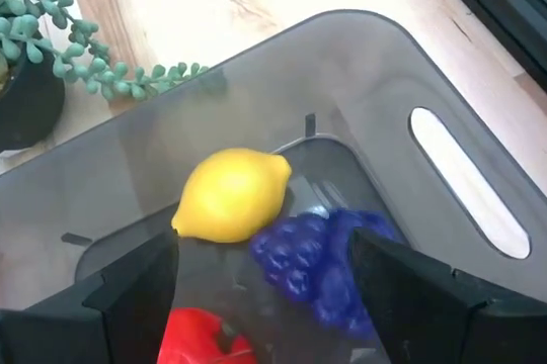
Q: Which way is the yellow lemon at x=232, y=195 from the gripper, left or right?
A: Left.
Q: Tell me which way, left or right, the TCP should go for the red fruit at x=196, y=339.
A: Left.
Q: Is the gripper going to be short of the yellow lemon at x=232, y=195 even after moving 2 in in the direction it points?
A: No.
